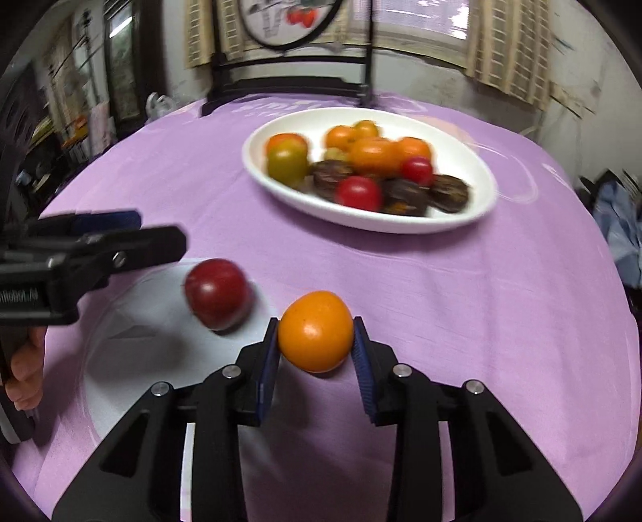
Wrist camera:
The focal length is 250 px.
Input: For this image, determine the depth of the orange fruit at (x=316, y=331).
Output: 97 mm
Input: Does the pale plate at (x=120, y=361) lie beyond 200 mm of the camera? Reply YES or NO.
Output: NO
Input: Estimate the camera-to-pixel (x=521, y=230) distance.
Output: 179 mm
